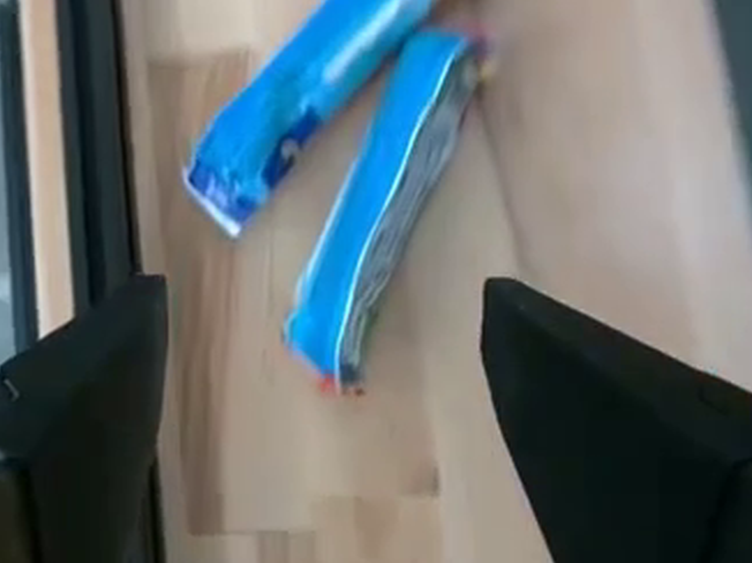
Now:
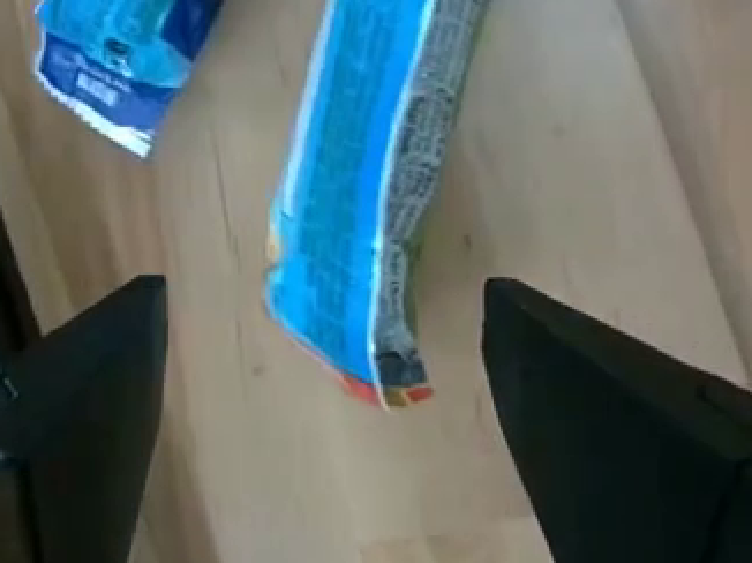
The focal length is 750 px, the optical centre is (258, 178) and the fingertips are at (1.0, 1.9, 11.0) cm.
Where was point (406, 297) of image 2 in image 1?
[363, 339]
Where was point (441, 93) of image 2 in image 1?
[398, 230]
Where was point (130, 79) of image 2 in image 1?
[237, 193]
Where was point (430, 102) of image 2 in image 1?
[390, 233]
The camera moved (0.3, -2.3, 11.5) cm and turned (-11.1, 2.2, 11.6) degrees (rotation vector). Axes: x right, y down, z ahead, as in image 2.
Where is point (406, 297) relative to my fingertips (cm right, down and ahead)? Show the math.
Match in image 1: (363, 339)
Lens distortion: small
With the camera's turn undone = (363, 339) rotated by (11.1, -2.2, -11.6) degrees = (347, 171)
Shift in y = 171 − 297 = -126 px
Pixels from centre = 171 − 178 = -7 px
Depth = (focal length × move down − pixels from centre × move ahead) ÷ shift = (750 × (-2.3) − (-7) × 11.5) ÷ (-126) = (-1725 − (-80.5)) ÷ (-126) = -1644.5 ÷ (-126) = 13.1 cm
Right of the camera = (x − centre x) × depth ÷ focal length = (406 − 258) × 13.1 ÷ 750 = 2.6 cm
Down from the camera = (y − centre y) × depth ÷ focal length = (297 − 178) × 13.1 ÷ 750 = 2.1 cm
Offset = (right, down, depth) − fingertips = (2.6, 2.1, 13.1) − (1.0, 1.9, 11.0) = (1.6, 0.2, 2.1) cm
Between the fingers? no
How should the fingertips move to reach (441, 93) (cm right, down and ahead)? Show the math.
Match in image 1: (398, 230)
Lens distortion: small
With the camera's turn undone = (398, 230) rotated by (11.1, -2.2, -11.6) degrees = (362, 59)
Shift in x = 362 − 441 = -79 px
Pixels from centre = 362 − 258 = 104 px
Depth = (focal length × move right − pixels from centre × move ahead) ÷ shift = (750 × 0.3 − 104 × 11.5) ÷ (-79) = (225 − 1196) ÷ (-79) = -971 ÷ (-79) = 12.3 cm
Right of the camera = (x − centre x) × depth ÷ focal length = (441 − 258) × 12.3 ÷ 750 = 3.0 cm
Down from the camera = (y − centre y) × depth ÷ focal length = (93 − 178) × 12.3 ÷ 750 = -1.4 cm
Offset = (right, down, depth) − fingertips = (3.0, -1.4, 12.3) − (1.0, 1.9, 11.0) = (2.0, -3.3, 1.3) cm
Between the fingers? no
